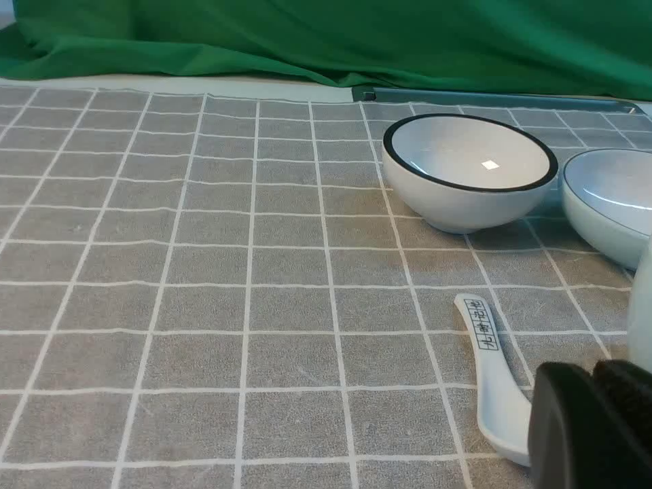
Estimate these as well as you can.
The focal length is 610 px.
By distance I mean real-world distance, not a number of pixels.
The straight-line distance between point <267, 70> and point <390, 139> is 10 inches.
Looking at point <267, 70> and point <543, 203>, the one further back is point <267, 70>.
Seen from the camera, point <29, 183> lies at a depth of 17 inches.
